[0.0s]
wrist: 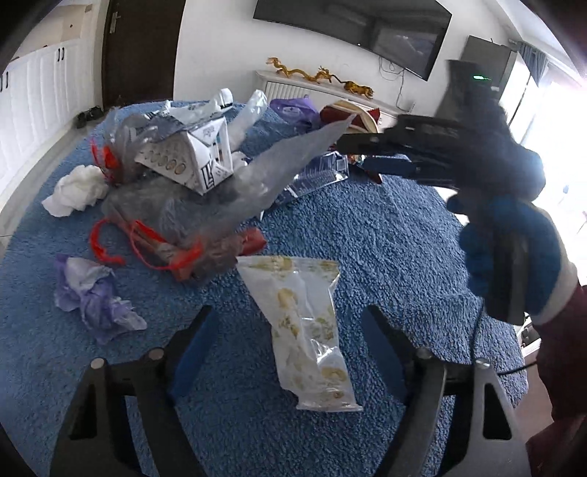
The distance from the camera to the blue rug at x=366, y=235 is 21 centimetres.
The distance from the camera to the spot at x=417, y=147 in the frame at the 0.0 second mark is 12 centimetres.
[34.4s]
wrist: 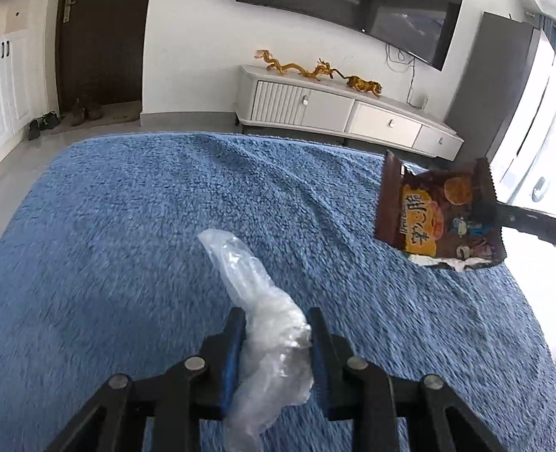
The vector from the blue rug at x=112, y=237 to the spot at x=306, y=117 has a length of 139 centimetres.
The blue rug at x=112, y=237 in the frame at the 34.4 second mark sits 17 centimetres from the camera.
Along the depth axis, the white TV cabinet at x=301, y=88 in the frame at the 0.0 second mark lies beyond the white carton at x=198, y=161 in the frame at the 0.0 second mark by 105 centimetres.
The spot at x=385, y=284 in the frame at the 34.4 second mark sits 19 centimetres from the camera.
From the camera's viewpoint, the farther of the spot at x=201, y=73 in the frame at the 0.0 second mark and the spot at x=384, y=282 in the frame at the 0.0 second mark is the spot at x=201, y=73 in the frame at the 0.0 second mark.
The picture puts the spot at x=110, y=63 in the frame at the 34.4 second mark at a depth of 142 centimetres.
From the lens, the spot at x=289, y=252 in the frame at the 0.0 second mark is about 17 centimetres away.
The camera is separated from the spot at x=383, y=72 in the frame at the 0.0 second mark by 134 centimetres.
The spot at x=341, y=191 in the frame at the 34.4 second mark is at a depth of 28 centimetres.
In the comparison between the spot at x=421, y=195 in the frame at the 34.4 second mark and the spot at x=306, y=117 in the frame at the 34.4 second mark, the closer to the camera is the spot at x=421, y=195 in the frame at the 34.4 second mark.
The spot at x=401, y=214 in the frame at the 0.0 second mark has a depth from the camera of 25 centimetres.
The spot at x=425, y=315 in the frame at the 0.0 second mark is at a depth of 16 centimetres.
